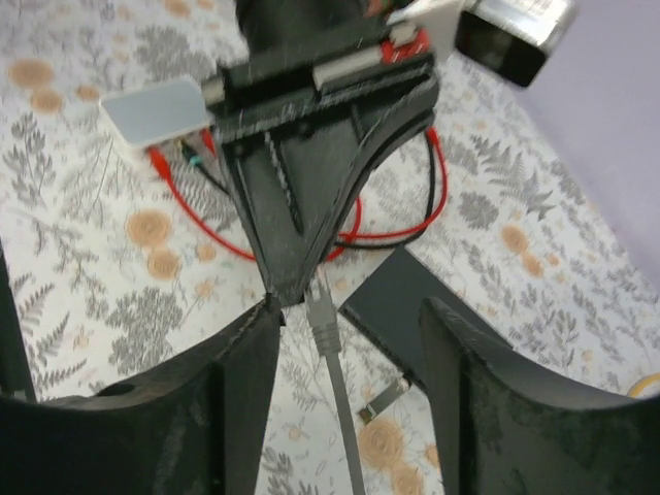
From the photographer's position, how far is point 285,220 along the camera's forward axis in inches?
7.95

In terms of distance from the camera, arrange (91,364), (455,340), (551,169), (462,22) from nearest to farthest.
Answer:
(455,340) → (462,22) → (91,364) → (551,169)

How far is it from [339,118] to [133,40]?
1.492ft

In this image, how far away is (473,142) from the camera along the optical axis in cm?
62.8

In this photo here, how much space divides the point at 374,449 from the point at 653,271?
488 mm

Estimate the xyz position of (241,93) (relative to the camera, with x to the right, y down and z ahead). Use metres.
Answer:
(-0.037, -0.065, 0.189)

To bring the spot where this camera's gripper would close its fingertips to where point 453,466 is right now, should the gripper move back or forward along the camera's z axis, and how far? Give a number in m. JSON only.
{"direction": "back", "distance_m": 0.058}

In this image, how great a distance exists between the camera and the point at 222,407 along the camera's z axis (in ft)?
0.26

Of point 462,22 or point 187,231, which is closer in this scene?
point 462,22

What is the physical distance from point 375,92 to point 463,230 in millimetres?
387

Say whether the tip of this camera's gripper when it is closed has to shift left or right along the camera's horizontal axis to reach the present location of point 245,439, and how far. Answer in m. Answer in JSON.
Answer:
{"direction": "left", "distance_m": 0.024}

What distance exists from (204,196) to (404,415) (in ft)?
0.96

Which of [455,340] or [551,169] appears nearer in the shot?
[455,340]

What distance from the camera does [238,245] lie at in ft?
1.47

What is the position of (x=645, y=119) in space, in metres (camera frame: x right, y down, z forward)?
(0.413, -0.168, 0.562)

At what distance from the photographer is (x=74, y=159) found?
0.44 metres

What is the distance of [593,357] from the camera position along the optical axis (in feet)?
1.66

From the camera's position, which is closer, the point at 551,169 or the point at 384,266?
the point at 384,266

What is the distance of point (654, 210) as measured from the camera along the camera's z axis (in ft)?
1.90

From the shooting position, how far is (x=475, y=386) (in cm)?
7.7

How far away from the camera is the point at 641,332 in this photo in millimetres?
548

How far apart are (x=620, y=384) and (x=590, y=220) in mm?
237

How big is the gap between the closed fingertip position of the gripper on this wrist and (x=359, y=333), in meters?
0.30

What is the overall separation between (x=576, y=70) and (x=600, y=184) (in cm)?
16.7

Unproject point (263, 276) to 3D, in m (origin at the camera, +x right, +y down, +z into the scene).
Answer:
(-0.030, 0.013, 0.205)

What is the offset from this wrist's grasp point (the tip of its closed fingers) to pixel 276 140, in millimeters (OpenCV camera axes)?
(-29, -67, 49)

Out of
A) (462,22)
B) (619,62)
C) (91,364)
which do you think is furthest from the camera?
(619,62)
